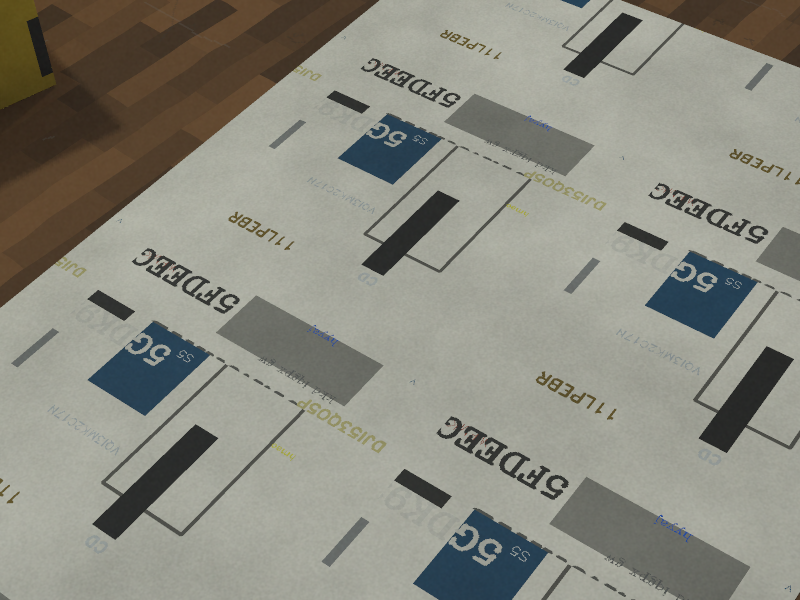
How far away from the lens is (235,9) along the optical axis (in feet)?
1.52

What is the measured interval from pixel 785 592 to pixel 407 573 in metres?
0.08

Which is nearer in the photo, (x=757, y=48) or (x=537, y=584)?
(x=537, y=584)

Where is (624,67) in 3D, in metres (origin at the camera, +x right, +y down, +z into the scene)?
(0.069, -0.072, 0.436)

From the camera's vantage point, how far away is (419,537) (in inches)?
12.69

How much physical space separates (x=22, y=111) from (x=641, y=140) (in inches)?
7.39

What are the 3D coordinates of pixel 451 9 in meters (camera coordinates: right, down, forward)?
(0.017, -0.095, 0.460)

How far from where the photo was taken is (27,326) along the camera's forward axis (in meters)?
0.37

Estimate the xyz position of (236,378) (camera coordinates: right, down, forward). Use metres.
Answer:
(-0.041, 0.020, 0.356)

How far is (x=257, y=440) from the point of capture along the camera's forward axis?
1.124 ft

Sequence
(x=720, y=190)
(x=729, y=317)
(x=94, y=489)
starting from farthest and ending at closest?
(x=720, y=190) → (x=729, y=317) → (x=94, y=489)

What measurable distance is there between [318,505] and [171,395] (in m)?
0.05

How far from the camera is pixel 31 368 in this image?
36.1 centimetres

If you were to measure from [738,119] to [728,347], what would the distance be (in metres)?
0.09

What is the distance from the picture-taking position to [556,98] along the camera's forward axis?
427 millimetres

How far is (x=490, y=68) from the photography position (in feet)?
1.44

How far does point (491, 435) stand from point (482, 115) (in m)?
0.12

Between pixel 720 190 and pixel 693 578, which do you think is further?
pixel 720 190

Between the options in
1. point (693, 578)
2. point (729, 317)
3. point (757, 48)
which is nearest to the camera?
point (693, 578)

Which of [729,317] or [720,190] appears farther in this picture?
[720,190]

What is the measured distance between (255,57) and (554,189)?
11.1cm

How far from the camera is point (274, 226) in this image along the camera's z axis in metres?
0.39

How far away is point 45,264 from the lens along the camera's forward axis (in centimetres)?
38.7
